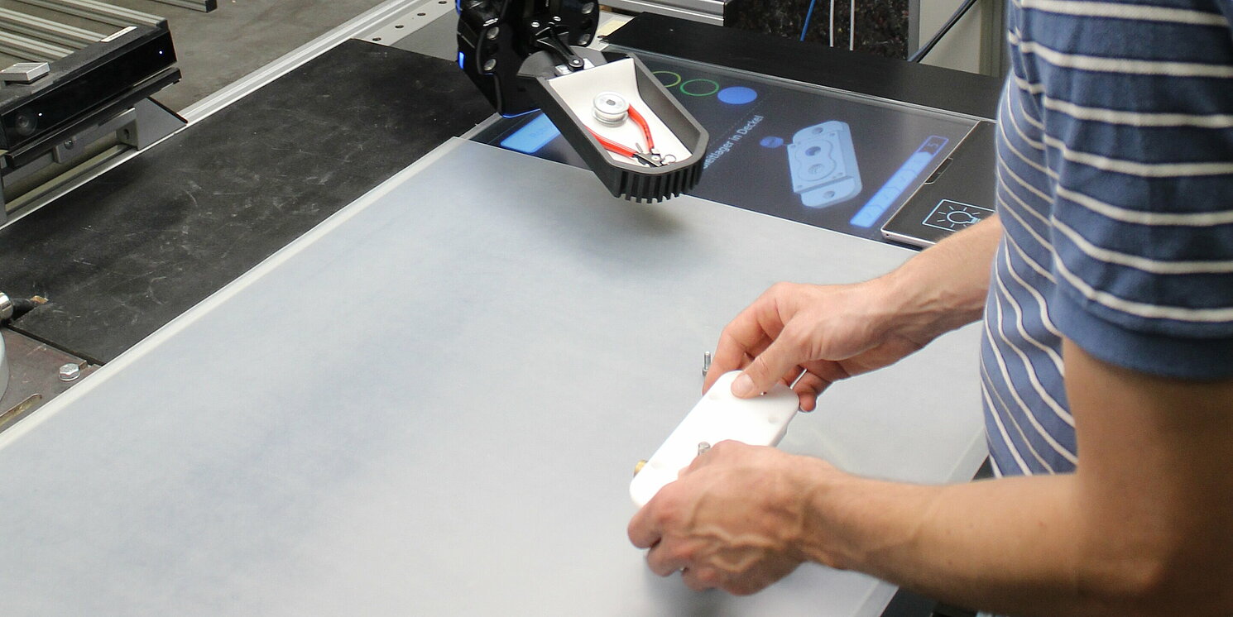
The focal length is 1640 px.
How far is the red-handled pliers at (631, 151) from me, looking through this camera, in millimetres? Close to 1750 millimetres.
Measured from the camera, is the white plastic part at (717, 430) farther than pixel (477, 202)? no
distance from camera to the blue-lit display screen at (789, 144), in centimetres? Close to 184.6 centimetres.
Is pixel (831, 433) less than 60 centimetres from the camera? no
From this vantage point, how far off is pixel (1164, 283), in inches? Its depth is about 39.5 inches.
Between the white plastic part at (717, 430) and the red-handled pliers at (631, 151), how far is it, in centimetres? Best guess: 45.3 centimetres.
